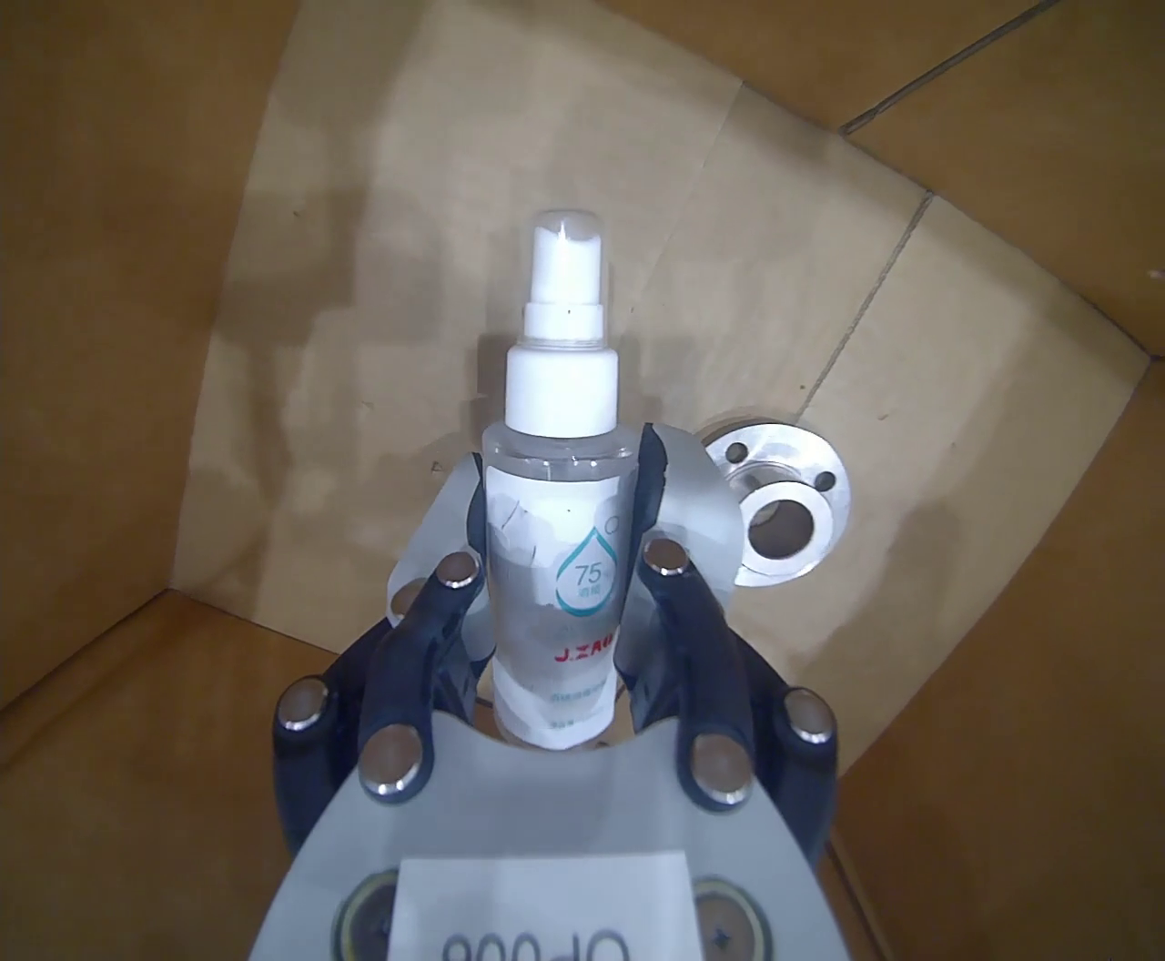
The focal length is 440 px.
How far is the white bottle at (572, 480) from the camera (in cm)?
10.3
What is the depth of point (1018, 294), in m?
0.122
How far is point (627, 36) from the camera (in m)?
0.105
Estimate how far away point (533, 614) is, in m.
0.105
